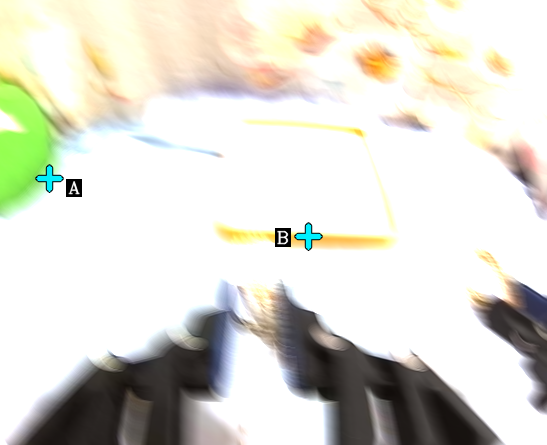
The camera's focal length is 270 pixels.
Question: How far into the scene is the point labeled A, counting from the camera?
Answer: 13.4 inches

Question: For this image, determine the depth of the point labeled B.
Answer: 11.0 inches

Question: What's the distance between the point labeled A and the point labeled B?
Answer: 17.3 inches

